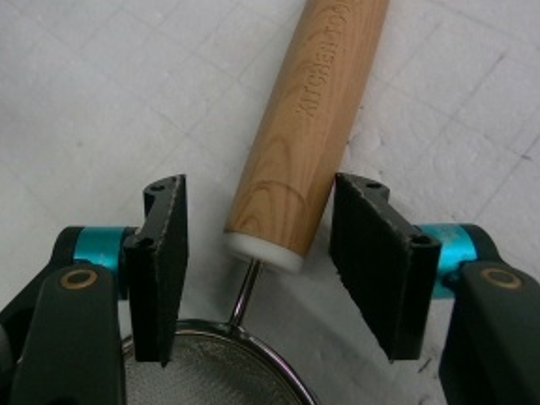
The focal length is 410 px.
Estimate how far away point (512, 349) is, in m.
0.05
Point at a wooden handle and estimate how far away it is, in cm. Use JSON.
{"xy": [319, 85], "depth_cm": 10.5}
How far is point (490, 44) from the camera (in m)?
0.11
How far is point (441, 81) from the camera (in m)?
0.11
